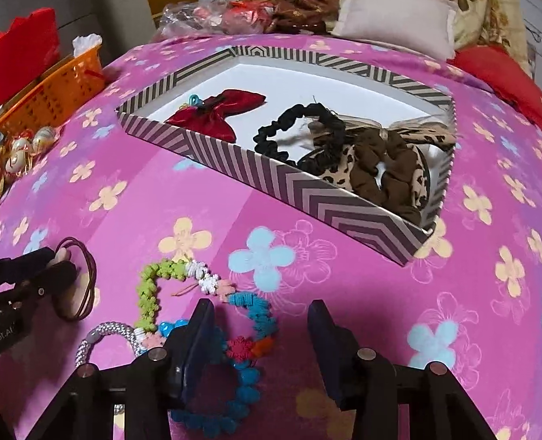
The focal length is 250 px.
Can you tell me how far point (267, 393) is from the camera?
10.0cm

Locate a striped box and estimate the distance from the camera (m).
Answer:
(295,187), 0.146 m

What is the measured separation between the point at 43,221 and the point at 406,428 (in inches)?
14.06

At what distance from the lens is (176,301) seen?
0.133 metres

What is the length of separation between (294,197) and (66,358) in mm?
194

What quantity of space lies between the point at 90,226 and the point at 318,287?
19.1 cm

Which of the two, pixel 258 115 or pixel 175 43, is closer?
pixel 258 115

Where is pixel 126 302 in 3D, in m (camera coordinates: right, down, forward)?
(-0.091, 0.051, 0.133)

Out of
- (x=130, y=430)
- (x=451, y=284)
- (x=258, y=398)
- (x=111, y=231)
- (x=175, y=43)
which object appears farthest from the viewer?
(x=175, y=43)

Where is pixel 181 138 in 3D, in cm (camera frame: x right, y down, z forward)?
(-7.0, -6.7, 18.5)

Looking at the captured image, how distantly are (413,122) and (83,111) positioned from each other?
566 millimetres

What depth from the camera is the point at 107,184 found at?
207 mm

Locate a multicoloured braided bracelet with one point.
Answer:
[214,320]

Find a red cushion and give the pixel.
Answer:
(506, 78)

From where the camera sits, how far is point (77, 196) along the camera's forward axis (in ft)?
0.672

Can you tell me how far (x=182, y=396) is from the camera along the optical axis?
54mm

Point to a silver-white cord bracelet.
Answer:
(101, 341)

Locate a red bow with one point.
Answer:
(218, 114)

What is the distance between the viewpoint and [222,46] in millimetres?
489

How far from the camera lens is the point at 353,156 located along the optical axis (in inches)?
6.47

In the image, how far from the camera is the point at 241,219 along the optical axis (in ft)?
0.542

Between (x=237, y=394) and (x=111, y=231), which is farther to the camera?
(x=111, y=231)
